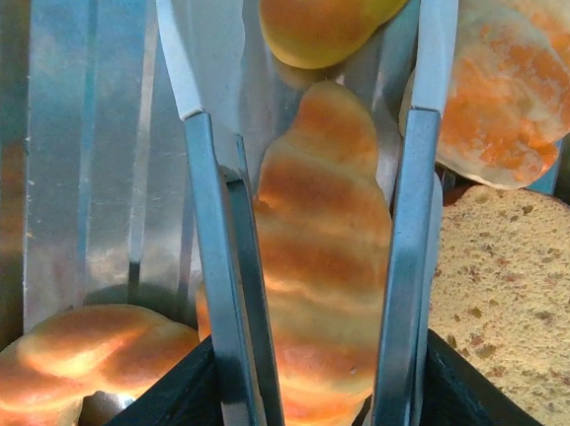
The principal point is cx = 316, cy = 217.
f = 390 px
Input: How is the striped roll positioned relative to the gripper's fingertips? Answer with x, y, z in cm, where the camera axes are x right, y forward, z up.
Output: (-0.1, 2.6, 2.2)
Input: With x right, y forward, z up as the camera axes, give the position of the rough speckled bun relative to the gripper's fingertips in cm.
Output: (8.0, 4.8, -0.6)
